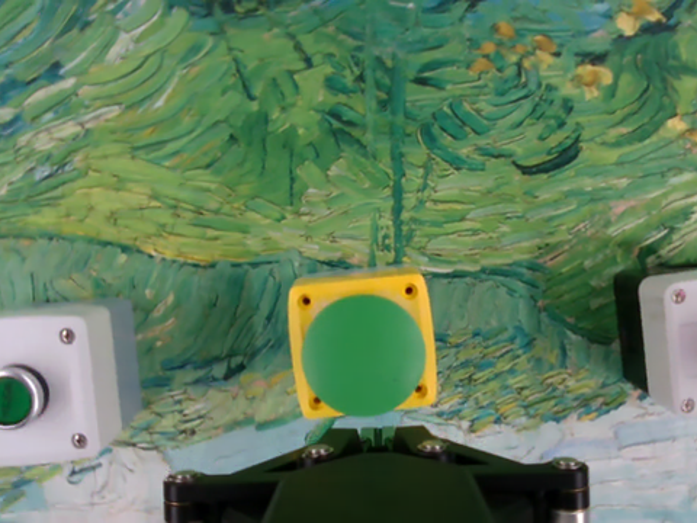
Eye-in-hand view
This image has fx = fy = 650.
Prompt: How far is it from the surface at x=122, y=172 over to the surface at x=103, y=317?
(A) 3.6 inches
(B) 2.1 inches
Response: A

Prompt: depth of the surface at x=122, y=172
(A) 15.6 inches
(B) 28.4 inches
Response: A

Prompt: The surface at x=103, y=317 is less than 30 inches from camera, true?
(A) No
(B) Yes
Response: B

Prompt: how far away is the surface at x=6, y=82 from the camera in this shot
(A) 15.4 inches
(B) 28.9 inches
Response: A

Prompt: At what distance from the camera does the surface at x=479, y=327 appear?
(A) 8.6 inches
(B) 15.8 inches
Response: B

Prompt: Camera distance of the surface at x=260, y=363?
(A) 31.4 inches
(B) 15.9 inches
(C) 11.4 inches
(D) 22.3 inches
Response: B

Prompt: How far away from the viewer does the surface at x=522, y=392 sit?
(A) 34.1 inches
(B) 73.2 inches
(C) 15.9 inches
Response: C

Prompt: Work out how far the surface at x=288, y=228 is from the camera's viewpoint.
(A) 9.5 inches
(B) 42.6 inches
(C) 15.6 inches
(D) 25.8 inches
Response: C

